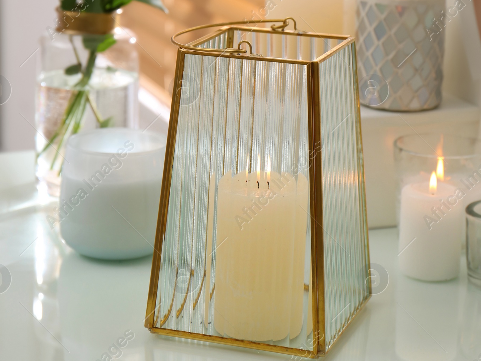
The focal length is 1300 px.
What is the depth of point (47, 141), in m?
1.044
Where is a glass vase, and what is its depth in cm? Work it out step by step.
Location: (82, 85)
Edges: (47, 192), (108, 13)
Size in pixels = sqrt((108 - 47)^2 + (192 - 13)^2) = 189 px
Physical size: about 15.3 cm
Depth = focal length * physical size / size in pixels = 1300 * 15.3 / 189 = 105.2 cm
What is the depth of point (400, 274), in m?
0.893
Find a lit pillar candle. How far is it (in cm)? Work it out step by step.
Location: (260, 256)
Edges: (256, 339), (262, 173)
Size in pixels = sqrt((262 - 256)^2 + (339 - 173)^2) = 166 px
Physical size: about 10.1 cm
Depth = focal length * physical size / size in pixels = 1300 * 10.1 / 166 = 79.1 cm
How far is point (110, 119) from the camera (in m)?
1.048
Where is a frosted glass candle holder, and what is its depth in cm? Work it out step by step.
Location: (262, 193)
Edges: (254, 345), (273, 24)
Size in pixels = sqrt((273 - 254)^2 + (345 - 24)^2) = 322 px
Physical size: about 19.7 cm
Depth = focal length * physical size / size in pixels = 1300 * 19.7 / 322 = 79.5 cm
